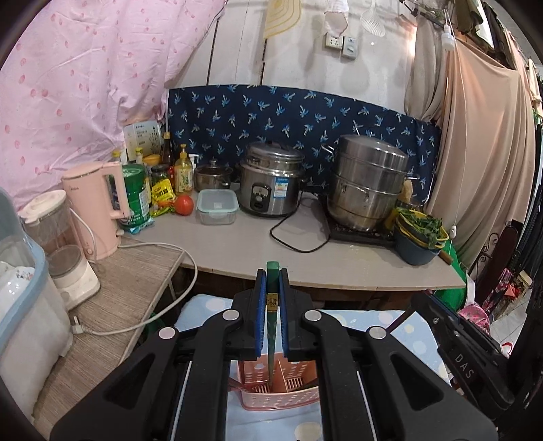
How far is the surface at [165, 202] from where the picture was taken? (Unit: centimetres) Approximately 74.0 cm.
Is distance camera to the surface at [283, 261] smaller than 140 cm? Yes.
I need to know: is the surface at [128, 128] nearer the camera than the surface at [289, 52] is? Yes.
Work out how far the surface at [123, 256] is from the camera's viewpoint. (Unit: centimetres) Close to 46.3 cm.
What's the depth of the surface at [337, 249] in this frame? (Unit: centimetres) Approximately 69.2 cm.
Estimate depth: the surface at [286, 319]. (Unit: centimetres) Approximately 7.9 cm.
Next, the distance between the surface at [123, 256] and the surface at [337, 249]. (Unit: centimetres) 67.6 cm
